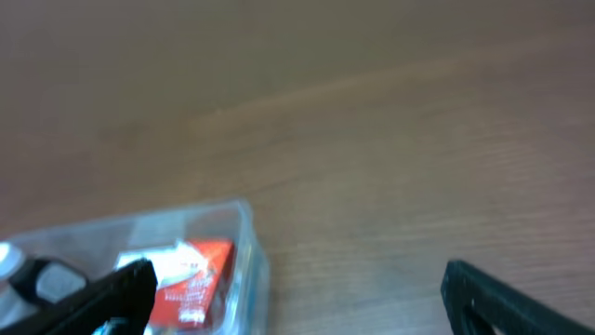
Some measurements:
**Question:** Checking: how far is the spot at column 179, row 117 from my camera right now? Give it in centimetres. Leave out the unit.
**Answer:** 67.6

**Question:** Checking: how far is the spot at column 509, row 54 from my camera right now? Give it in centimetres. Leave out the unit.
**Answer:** 51.5

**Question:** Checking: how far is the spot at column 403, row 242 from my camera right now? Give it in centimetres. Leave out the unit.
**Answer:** 33.2

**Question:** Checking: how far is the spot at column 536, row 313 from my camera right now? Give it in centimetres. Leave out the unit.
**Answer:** 6.1

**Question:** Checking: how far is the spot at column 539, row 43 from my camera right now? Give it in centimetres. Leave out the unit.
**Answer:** 51.5

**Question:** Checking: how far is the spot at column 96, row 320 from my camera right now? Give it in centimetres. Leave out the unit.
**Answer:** 7.0

